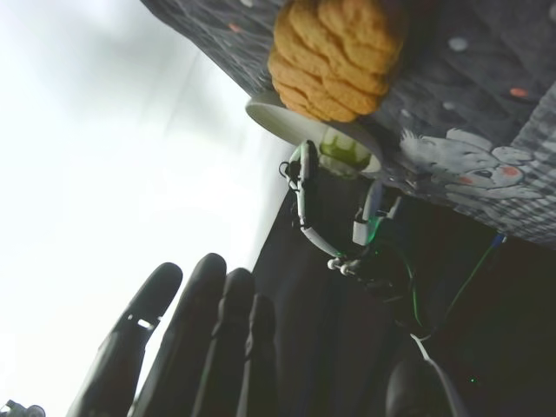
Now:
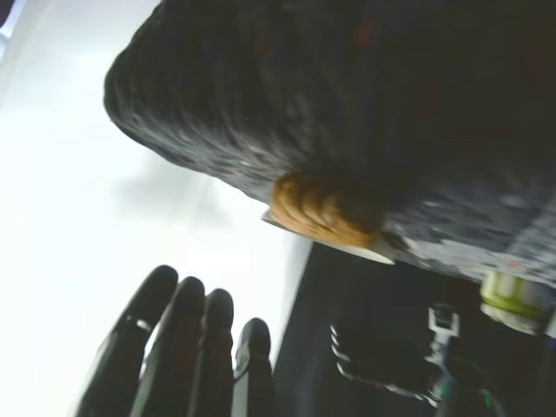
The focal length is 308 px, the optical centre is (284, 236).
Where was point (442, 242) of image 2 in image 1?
[446, 135]
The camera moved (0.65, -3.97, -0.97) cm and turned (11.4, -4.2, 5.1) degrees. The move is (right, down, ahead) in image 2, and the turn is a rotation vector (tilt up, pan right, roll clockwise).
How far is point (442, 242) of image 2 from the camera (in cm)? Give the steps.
Same point in image 1: (446, 135)
Lens distortion: too large to triangulate
Depth by eye: about 19.9 cm
